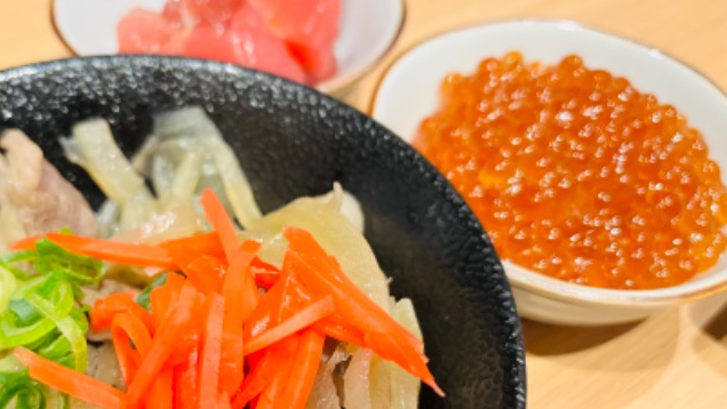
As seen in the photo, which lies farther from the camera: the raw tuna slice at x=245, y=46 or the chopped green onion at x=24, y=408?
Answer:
The raw tuna slice
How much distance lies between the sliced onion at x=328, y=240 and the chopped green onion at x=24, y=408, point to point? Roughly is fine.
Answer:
0.06m
